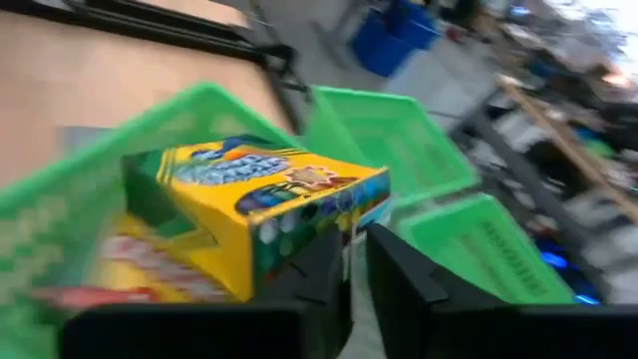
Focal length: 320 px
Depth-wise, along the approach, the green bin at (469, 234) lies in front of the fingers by 18 cm.
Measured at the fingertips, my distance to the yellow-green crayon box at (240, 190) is 4 cm.
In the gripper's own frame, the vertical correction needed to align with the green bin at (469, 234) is 10 cm down.
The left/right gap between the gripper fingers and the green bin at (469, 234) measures 14 cm to the right.
